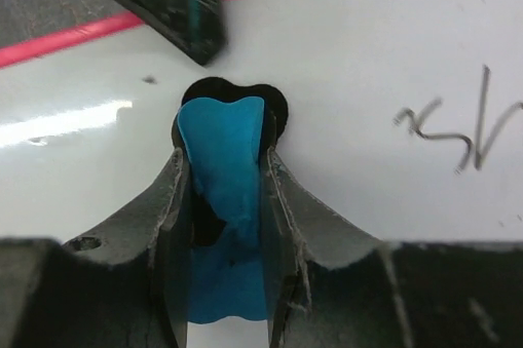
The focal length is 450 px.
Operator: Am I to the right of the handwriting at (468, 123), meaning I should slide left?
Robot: no
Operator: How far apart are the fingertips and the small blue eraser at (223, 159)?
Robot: 1.7 cm
